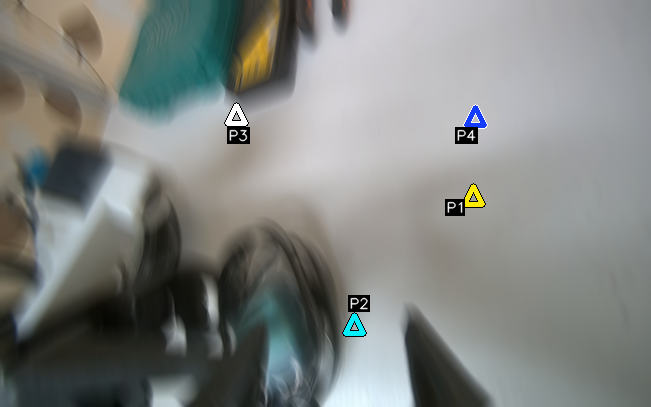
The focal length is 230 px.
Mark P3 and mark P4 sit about 26.7 centimeters from each other.
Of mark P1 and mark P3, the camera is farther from mark P3.
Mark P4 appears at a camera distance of 15.5 centimeters.
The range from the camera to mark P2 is 16.2 centimeters.
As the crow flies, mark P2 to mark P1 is 11.4 centimeters.
